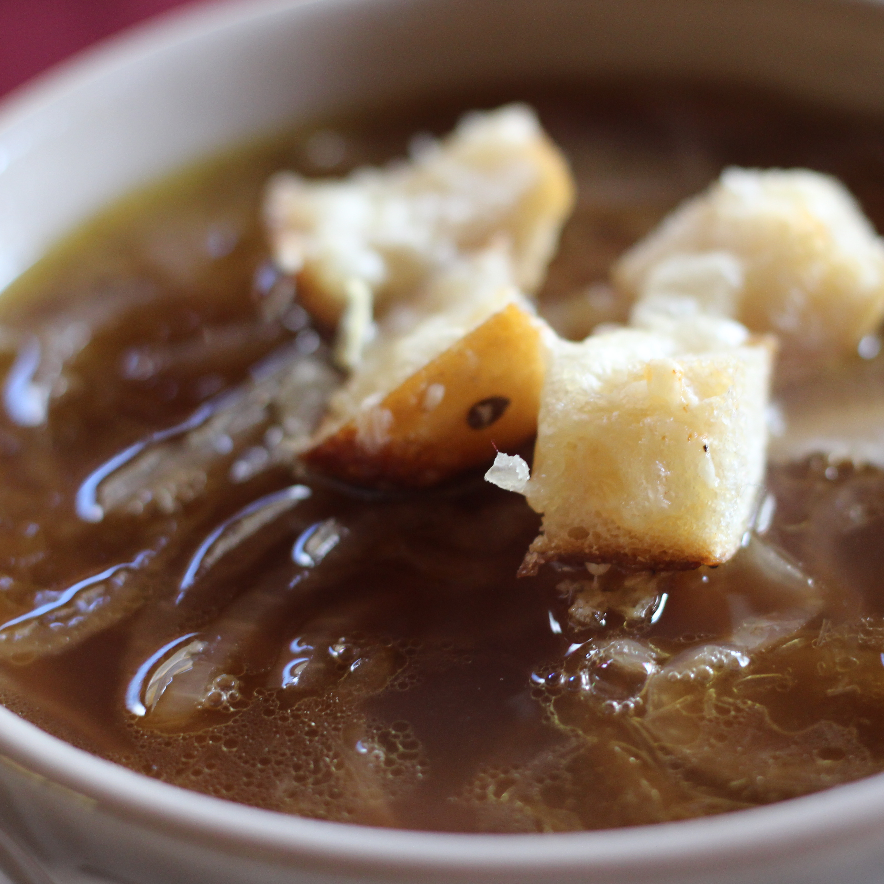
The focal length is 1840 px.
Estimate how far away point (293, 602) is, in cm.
13.7
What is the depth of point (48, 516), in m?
0.14
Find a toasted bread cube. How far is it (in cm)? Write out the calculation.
Location: (423, 213)
Endpoints: (274, 258), (569, 171)
Span in the image = √((569 - 274)² + (258 - 171)²) = 308 px
True span ≈ 2.7 cm
Depth = focal length · true span / span in the image = 1840 · 2.7 / 308 = 16.1 cm
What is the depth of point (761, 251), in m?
0.15
